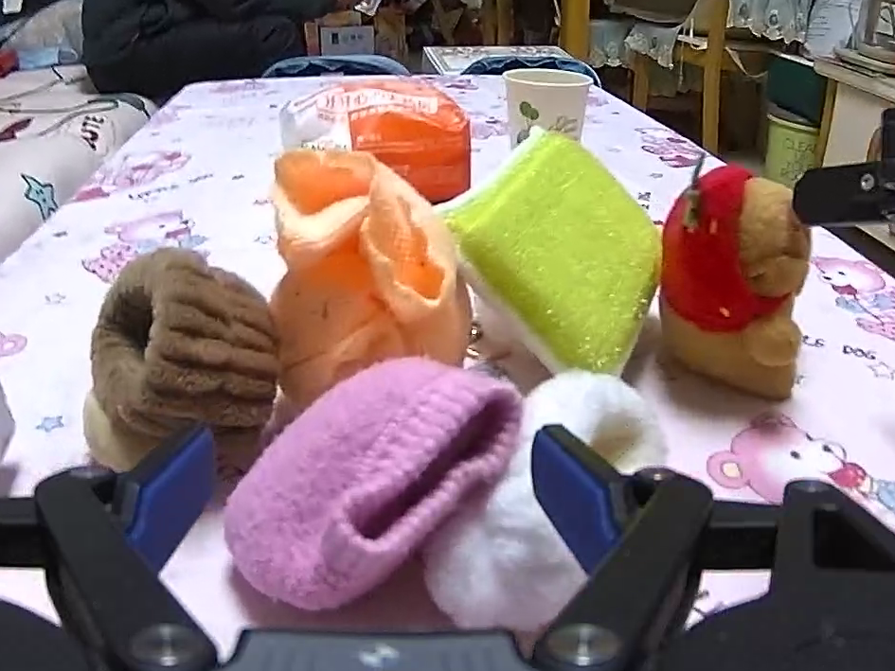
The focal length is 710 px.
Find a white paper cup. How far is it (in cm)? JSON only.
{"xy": [541, 97], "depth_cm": 46.3}
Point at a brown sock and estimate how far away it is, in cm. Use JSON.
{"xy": [183, 341], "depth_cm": 18.8}
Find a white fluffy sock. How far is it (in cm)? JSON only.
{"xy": [499, 567], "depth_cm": 15.0}
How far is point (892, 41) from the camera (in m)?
1.23
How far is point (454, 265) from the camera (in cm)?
20.2
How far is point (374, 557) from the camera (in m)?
0.14
